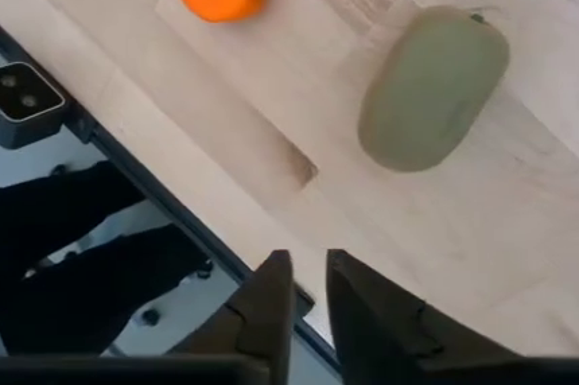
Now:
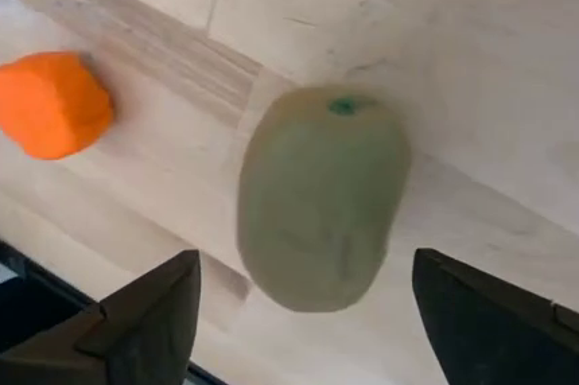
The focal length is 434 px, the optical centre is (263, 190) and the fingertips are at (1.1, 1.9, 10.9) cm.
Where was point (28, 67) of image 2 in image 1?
out of view
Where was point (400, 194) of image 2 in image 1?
[489, 96]
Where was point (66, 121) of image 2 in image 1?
out of view
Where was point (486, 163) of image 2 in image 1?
[538, 95]
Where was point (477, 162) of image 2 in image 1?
[532, 93]
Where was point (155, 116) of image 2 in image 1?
[296, 13]
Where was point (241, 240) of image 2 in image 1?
[367, 108]
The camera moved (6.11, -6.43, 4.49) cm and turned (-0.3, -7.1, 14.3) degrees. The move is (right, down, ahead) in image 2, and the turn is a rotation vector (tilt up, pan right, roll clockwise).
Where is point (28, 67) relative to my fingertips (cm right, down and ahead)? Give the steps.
Same point in image 1: out of view, so can't triangulate
Depth ≈ 14.7 cm
Right of the camera = (x − centre x) × depth / focal length = (28 − 263) × 14.7 / 434 = -8.0 cm
Down from the camera = (y − centre y) × depth / focal length = (67 − 190) × 14.7 / 434 = -4.2 cm
From the fingertips = (right, down, depth) − fingertips = (-8.0, -4.2, 14.7) − (1.1, 1.9, 10.9) = (-9.1, -6.1, 3.8) cm
If I closed now, would that point be between the fingertips? no
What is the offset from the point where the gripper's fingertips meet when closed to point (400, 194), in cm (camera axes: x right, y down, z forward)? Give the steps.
Same point in image 1: (489, 96)
Lens distortion: small
Corrected for the turn = (489, 96) rotated by (0.3, 7.1, -14.3) degrees = (528, 23)
Parallax in y = 23 − 194 = -171 px
Pixels from centre = 23 − 190 = -167 px
Depth = (focal length × move down − pixels from centre × move ahead) / parallax = (434 × (-6.43) − (-167) × 4.49) / (-171) = (-2790.62 − (-749.83)) / (-171) = -2040.79 / (-171) = 11.9 cm
Right of the camera = (x − centre x) × depth / focal length = (400 − 263) × 11.9 / 434 = 3.8 cm
Down from the camera = (y − centre y) × depth / focal length = (194 − 190) × 11.9 / 434 = 0.1 cm
From the fingertips = (right, down, depth) − fingertips = (3.8, 0.1, 11.9) − (1.1, 1.9, 10.9) = (2.7, -1.8, 1.0) cm
If I closed now, would that point be between the fingertips? no
